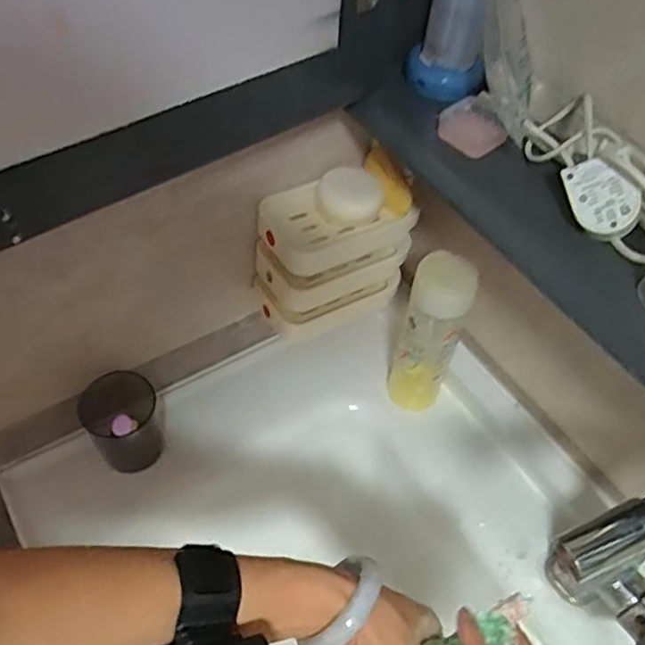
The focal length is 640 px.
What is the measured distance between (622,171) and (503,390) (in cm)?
33.5

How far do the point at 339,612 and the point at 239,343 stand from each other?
0.393 metres

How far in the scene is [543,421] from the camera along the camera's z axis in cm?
67.9

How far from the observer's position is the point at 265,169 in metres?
0.569

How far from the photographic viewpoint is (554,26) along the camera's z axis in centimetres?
47.8

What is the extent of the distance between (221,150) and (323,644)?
1.105ft

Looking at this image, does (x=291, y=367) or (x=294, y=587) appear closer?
(x=294, y=587)

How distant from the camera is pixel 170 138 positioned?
41.9 cm

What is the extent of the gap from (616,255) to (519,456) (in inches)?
12.12

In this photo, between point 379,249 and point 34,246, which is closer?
point 34,246

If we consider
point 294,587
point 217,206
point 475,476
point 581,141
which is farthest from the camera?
point 475,476

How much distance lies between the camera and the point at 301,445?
28.01 inches

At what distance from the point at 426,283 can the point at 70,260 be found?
0.308m

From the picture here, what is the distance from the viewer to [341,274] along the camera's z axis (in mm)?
616

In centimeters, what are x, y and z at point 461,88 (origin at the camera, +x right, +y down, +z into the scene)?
(11.7, -19.7, 53.2)

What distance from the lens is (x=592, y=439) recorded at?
623 millimetres

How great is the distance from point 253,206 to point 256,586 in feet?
1.123

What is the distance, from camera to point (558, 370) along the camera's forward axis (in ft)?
2.089

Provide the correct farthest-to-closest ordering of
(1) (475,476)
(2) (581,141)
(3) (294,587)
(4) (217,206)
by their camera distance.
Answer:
(1) (475,476) > (4) (217,206) > (2) (581,141) > (3) (294,587)

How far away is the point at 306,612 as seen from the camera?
0.389 m

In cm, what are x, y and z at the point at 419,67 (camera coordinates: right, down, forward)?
(8.1, -21.1, 52.4)

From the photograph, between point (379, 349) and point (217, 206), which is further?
point (379, 349)

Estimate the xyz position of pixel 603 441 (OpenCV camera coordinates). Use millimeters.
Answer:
(272, 115, 612)
